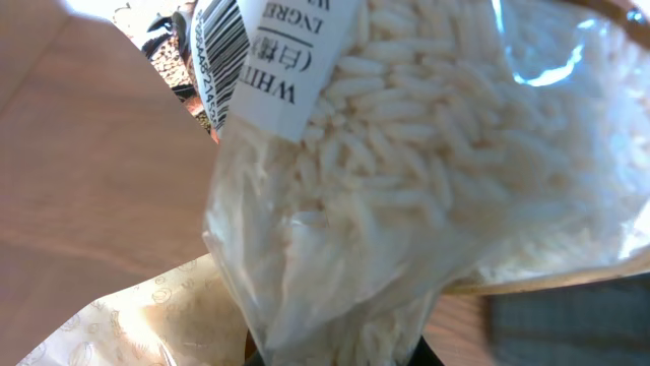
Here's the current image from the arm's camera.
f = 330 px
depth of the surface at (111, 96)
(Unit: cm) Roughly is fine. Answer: 47 centimetres
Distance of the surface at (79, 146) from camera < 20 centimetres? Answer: No
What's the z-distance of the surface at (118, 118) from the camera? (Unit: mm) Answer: 460 millimetres
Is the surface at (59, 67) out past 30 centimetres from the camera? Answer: Yes
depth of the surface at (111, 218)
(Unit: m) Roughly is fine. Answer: 0.41 metres
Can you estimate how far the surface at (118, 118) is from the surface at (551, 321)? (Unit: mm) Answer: 612 millimetres
